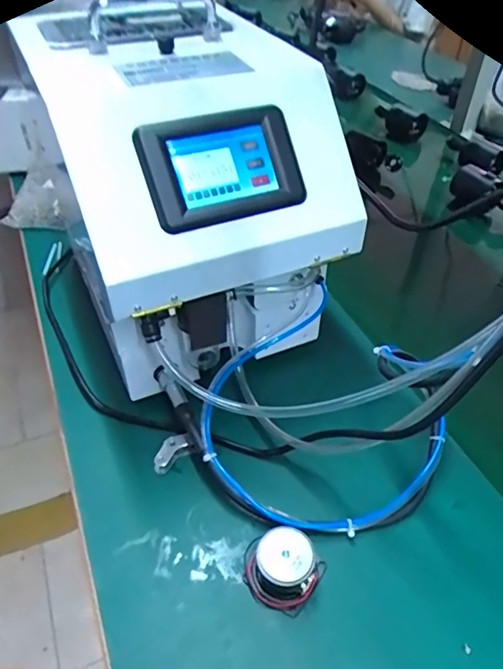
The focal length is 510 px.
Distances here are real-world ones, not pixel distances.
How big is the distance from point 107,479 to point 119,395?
3.52 inches

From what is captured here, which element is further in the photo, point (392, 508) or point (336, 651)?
point (392, 508)

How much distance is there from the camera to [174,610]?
0.374 metres

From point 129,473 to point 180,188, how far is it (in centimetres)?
25.6

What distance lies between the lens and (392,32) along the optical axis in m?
1.674

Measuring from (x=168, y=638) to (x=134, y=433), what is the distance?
0.611 feet

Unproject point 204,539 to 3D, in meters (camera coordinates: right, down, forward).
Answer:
(-0.039, 0.171, 0.416)

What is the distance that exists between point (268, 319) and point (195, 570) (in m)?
0.238

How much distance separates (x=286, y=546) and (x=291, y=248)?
0.749ft

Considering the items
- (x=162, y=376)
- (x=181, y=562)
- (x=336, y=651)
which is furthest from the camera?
(x=162, y=376)

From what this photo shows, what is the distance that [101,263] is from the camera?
0.355 metres

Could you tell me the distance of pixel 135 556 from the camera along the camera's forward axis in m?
0.405

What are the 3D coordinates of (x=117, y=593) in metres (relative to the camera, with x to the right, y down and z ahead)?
(-0.102, 0.197, 0.380)

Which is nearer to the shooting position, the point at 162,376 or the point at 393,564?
the point at 393,564

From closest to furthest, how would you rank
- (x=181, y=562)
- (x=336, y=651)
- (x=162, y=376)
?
(x=336, y=651), (x=181, y=562), (x=162, y=376)

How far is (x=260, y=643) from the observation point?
1.180ft

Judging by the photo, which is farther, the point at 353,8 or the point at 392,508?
the point at 353,8

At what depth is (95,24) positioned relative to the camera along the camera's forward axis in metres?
0.414

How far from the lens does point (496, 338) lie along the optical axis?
29.3cm

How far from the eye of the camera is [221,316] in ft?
1.364

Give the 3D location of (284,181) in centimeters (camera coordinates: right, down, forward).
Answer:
(2.5, -11.7, 39.0)

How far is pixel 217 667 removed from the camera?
0.349 m

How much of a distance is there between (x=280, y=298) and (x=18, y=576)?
1040 millimetres
